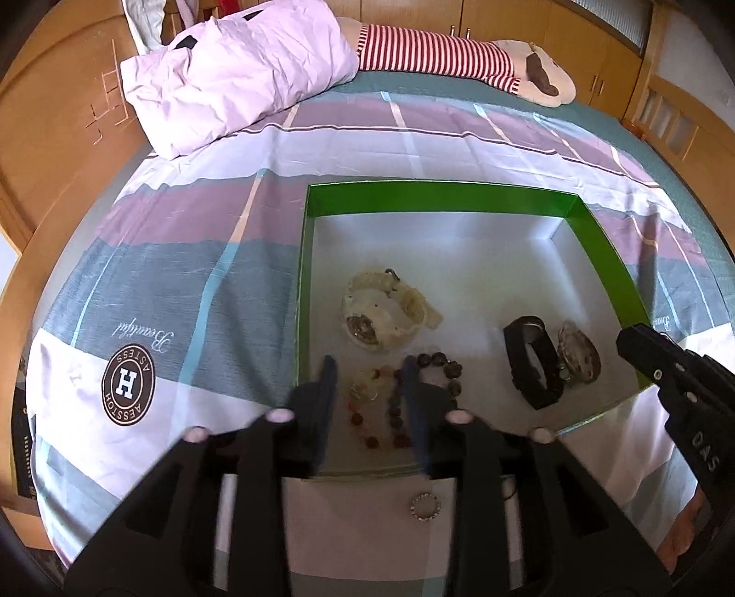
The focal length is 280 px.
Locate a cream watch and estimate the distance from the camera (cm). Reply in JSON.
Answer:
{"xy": [381, 310], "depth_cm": 18.9}

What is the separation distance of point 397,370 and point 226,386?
0.134 meters

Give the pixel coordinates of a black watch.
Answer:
(533, 363)

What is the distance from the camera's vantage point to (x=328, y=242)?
0.864 feet

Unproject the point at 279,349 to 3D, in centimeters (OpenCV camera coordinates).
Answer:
(-6.9, 4.5, 21.4)

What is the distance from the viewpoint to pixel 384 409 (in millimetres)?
189

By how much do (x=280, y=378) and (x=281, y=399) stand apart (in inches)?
0.67

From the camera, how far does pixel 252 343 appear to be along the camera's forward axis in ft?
0.705

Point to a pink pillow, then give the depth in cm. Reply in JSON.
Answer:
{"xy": [230, 78], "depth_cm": 36.7}

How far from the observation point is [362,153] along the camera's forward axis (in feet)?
1.226

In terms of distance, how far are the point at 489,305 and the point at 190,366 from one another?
0.267m

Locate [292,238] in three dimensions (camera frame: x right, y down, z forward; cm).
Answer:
(-7.5, -5.5, 27.7)

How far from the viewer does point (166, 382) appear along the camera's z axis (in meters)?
0.191

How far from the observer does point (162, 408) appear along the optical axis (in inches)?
7.03

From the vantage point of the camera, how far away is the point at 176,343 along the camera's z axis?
8.33 inches

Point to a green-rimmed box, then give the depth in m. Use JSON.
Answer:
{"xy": [441, 198], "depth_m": 0.231}

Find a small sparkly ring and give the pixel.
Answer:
(425,506)

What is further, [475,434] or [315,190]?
[315,190]

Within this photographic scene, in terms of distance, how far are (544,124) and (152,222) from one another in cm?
82.6

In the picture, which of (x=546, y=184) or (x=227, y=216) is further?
(x=546, y=184)

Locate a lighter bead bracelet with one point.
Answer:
(368, 391)

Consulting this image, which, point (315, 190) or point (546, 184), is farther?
point (546, 184)

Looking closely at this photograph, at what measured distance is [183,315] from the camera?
0.227 meters
